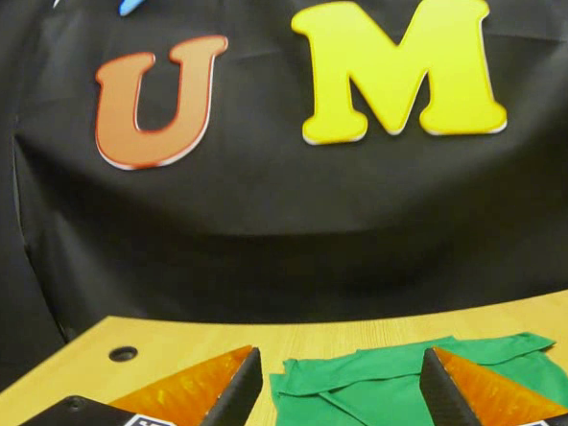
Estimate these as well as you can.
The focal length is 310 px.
I want to know how far pixel (250,295) is from the camera. Tell me briefly.
By my estimate, pixel (250,295) is 538 millimeters from the camera.
What's the 3D distance the green shirt @ (366,421) to pixel (250,295)? Answer in a sentence.
Pixel (250,295) lies at a distance from the green shirt @ (366,421) of about 346 millimeters.
Where along the depth axis is the green shirt @ (366,421), counting from the camera? Answer in a sentence.
The distance from the camera to the green shirt @ (366,421) is 224 millimeters.
Work out how far pixel (103,93) is from the camera's viewpoint. Tell me briefly.
The range from the camera to pixel (103,93) is 540 millimeters.
